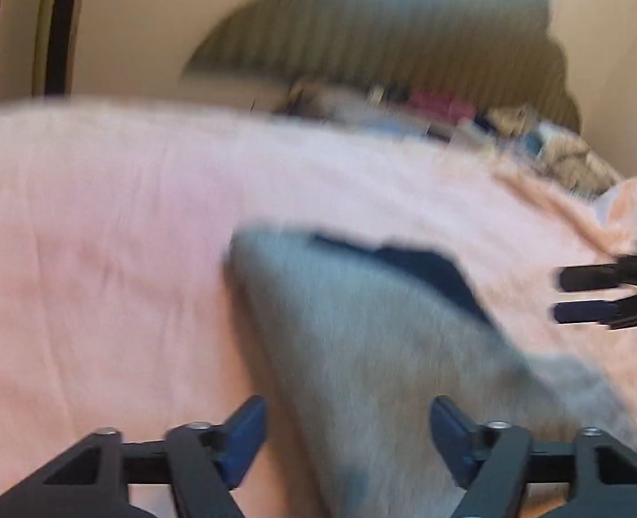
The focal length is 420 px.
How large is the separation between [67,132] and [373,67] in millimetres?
1298

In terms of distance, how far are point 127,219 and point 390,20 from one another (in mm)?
1455

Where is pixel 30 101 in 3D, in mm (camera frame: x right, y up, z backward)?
(-927, 530, -1065)

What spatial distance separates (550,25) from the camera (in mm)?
1683

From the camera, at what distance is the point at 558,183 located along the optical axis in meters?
1.33

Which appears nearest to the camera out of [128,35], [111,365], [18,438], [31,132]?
[18,438]

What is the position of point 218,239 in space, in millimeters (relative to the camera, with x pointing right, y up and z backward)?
(-92, 19, -383)

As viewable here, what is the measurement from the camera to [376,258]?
1.189 feet

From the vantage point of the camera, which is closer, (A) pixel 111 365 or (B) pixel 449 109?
(A) pixel 111 365

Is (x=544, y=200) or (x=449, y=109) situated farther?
(x=449, y=109)

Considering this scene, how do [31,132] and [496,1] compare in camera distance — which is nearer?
[31,132]

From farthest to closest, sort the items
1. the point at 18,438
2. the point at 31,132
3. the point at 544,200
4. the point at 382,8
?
the point at 382,8
the point at 544,200
the point at 31,132
the point at 18,438

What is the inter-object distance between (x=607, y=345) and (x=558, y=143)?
3.850 feet

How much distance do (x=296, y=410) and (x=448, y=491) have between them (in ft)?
0.30

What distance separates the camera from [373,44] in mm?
1483

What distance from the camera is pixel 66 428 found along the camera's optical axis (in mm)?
187

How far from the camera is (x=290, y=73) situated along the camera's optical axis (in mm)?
1453

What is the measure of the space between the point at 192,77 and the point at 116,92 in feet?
0.89

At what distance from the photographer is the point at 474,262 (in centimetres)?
47.7

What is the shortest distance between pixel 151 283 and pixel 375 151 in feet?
1.77

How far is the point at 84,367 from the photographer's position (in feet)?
0.74

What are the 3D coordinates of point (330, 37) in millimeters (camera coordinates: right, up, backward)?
(33, 820, -1418)

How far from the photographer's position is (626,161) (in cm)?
197.8
